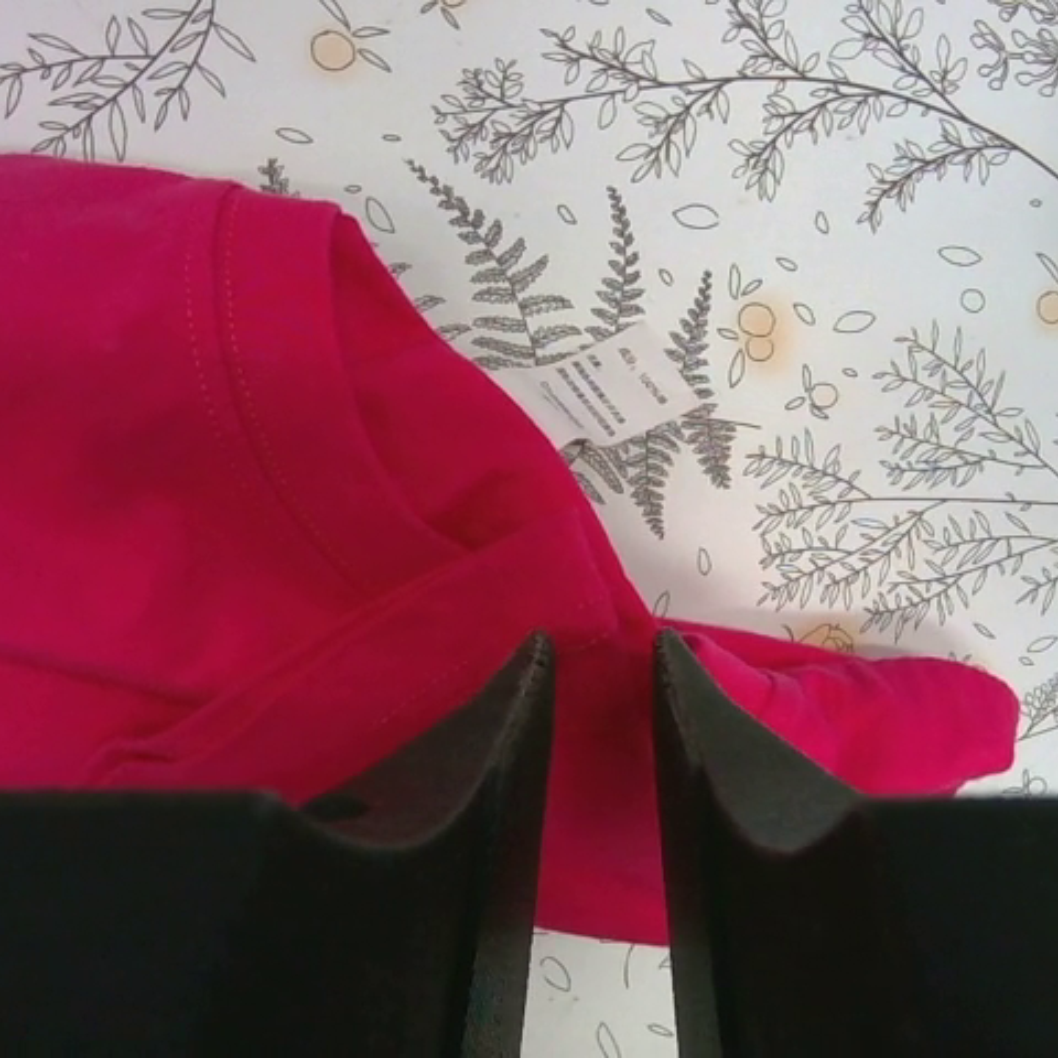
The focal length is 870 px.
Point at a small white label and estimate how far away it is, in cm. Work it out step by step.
Position in the image: (620, 386)
Endpoints: (584, 351), (615, 441)
Apparent size = sqrt((615 - 584)^2 + (441 - 351)^2) = 95 px
Real size: about 2.1 cm
Distance from the camera = focal length * real size / apparent size = 870 * 2.1 / 95 = 19.2 cm
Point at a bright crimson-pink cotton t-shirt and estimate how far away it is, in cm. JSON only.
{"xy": [234, 530], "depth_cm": 17.1}
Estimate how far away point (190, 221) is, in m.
0.16
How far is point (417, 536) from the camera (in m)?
0.17
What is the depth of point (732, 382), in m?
0.20
